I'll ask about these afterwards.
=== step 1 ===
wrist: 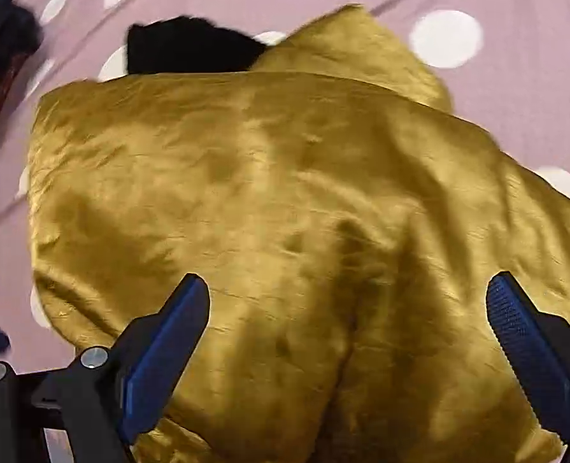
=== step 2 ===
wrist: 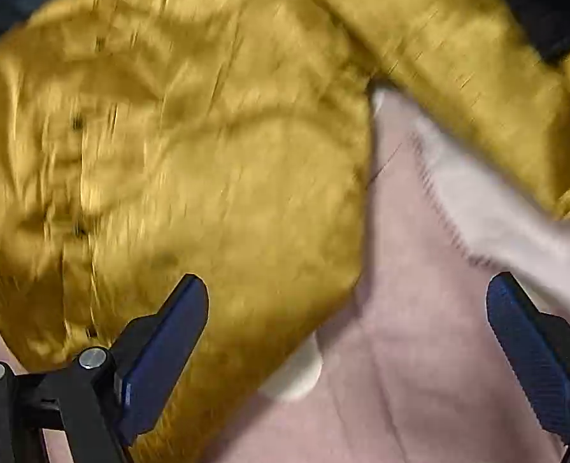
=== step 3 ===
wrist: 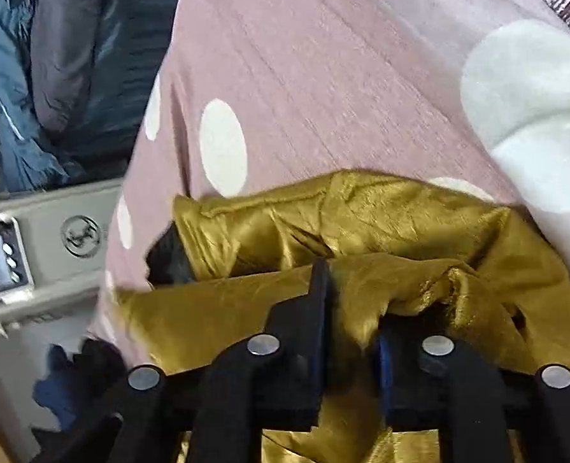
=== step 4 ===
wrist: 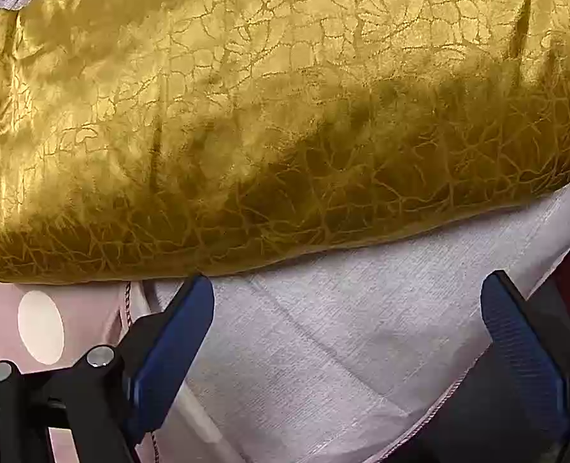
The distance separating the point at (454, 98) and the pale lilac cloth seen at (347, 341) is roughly 16.9 cm.
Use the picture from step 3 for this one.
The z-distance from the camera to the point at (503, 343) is 10.5 cm.
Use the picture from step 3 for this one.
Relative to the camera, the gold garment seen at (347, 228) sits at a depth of 18.3 cm.
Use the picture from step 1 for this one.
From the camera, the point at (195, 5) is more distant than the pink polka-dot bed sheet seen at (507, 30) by 14.9 cm.
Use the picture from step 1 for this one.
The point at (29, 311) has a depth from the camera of 48.4 cm.
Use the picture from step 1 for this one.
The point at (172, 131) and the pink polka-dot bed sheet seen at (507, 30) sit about 34.3 cm from each other.
